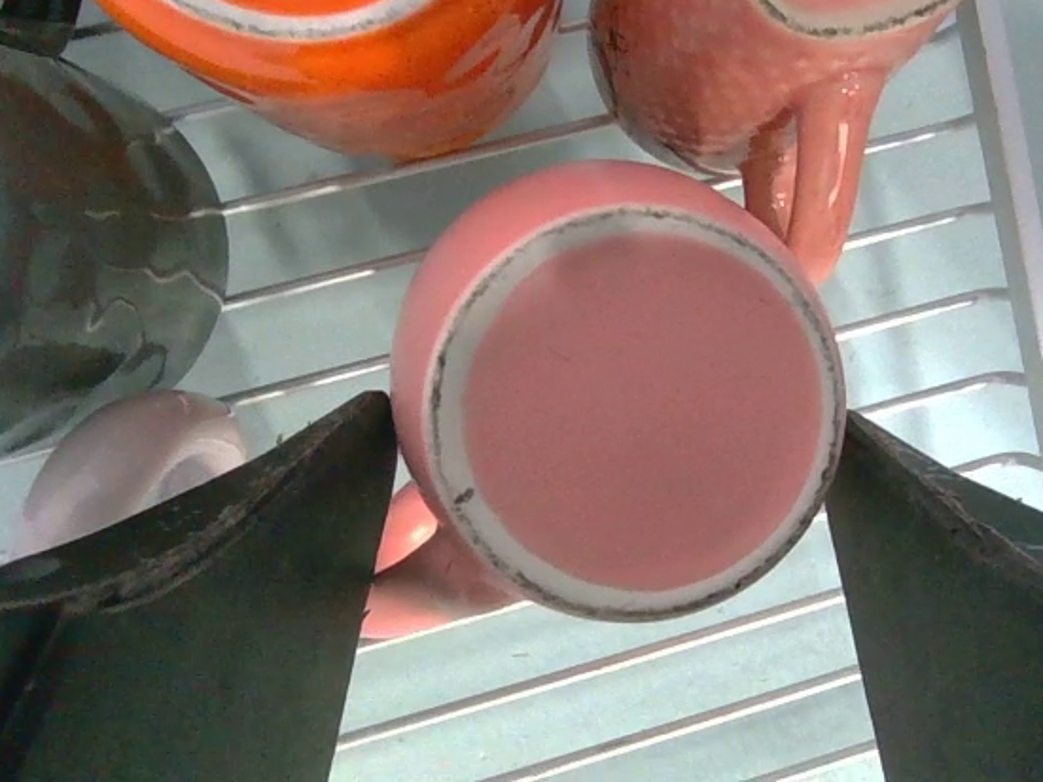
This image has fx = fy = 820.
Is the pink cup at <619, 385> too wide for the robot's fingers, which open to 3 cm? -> Yep.
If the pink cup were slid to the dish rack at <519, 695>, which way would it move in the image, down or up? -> Down.
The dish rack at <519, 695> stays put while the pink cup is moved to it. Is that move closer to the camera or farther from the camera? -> Farther.
